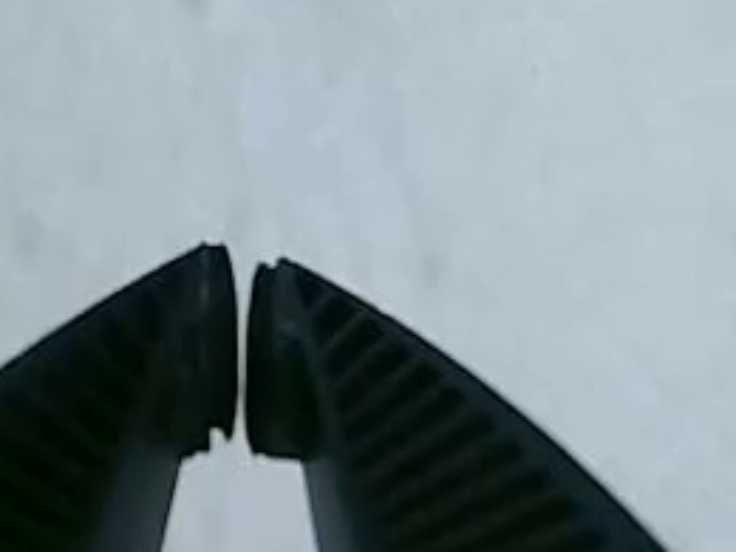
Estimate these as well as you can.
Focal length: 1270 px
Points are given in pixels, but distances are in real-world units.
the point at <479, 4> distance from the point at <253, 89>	2.0 in
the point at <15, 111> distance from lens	9.1 in
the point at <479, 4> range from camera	10.0 in
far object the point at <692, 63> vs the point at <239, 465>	The point at <692, 63>
